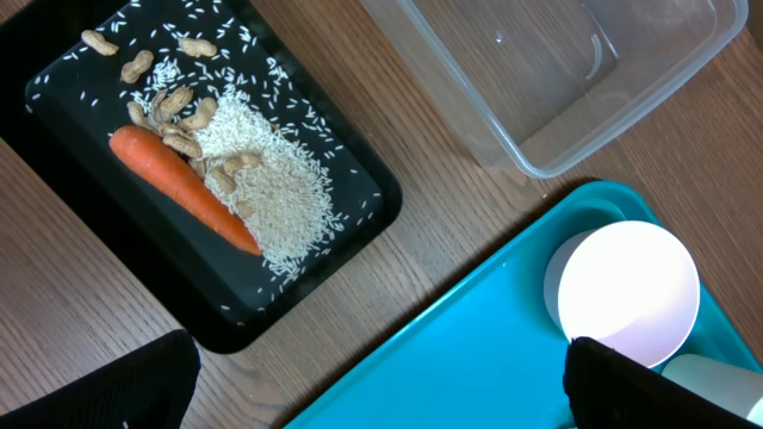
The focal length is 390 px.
Question: Which is positioned farther from the gripper's fingertips, the cup or the carrot?
1: the cup 2: the carrot
Answer: 1

Question: Which side of the gripper jaws is the black tray at (192, 269) on in the image, right or left?
1: right 2: left
Answer: 2

Question: Is advancing the gripper 100 mm too little to take its fingertips up to the black tray at (192, 269)?
1: Yes 2: No
Answer: 1

Question: If the robot picked up the black tray at (192, 269), which way would it have to carry it in the image to reach the carrot, down or up?
1: up 2: down
Answer: 1

